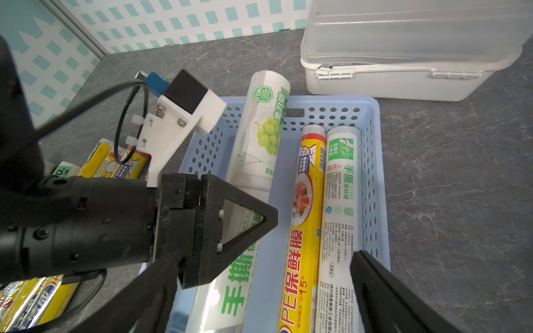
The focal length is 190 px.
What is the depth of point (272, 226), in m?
0.165
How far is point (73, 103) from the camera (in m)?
0.579
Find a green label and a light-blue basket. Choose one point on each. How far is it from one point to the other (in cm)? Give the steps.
Green label: at (341, 146), depth: about 26.2 cm
Light-blue basket: at (330, 111), depth: about 27.2 cm
Difference in the image plane: about 4.9 cm
Depth difference = 27.2 - 26.2 = 1.0 cm
Distance = sqrt(difference in the image plane^2 + depth difference^2) = sqrt(4.9^2 + 1.0^2) = 5.0 cm
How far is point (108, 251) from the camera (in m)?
0.111
